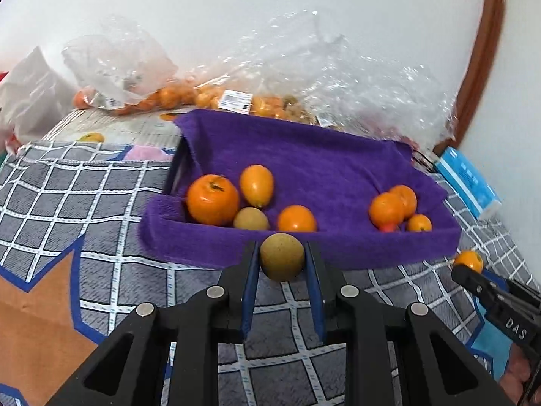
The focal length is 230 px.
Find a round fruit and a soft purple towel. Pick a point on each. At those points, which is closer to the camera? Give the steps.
Round fruit: pixel (212, 199), depth: about 16.8 cm
Soft purple towel: pixel (334, 173), depth: about 30.8 cm
Depths: 16.8 < 30.8
Closer to the camera: round fruit
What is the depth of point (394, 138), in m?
0.417
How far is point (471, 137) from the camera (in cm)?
53.1
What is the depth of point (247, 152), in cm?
29.3
